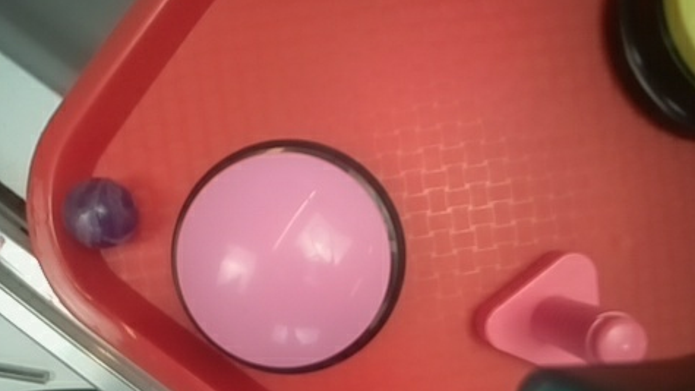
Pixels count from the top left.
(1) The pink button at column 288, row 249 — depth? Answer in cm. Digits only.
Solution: 14.8
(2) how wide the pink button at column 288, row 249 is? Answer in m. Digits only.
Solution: 0.073
